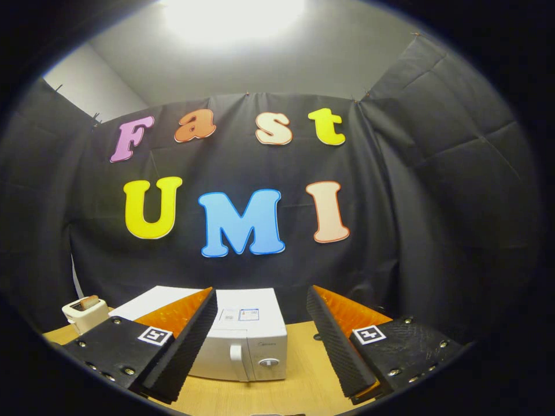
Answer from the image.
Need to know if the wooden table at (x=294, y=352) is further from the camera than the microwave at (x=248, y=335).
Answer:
yes
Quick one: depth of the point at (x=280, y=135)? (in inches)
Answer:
I'd say 34.4in.
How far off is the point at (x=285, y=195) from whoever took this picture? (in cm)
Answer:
About 80.7cm.
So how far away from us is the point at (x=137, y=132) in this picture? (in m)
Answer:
0.788m, roughly.
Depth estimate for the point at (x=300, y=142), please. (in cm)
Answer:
About 87.9cm from the camera.
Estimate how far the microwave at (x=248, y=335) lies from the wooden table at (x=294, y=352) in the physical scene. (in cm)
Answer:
Roughly 33.9cm in a straight line.
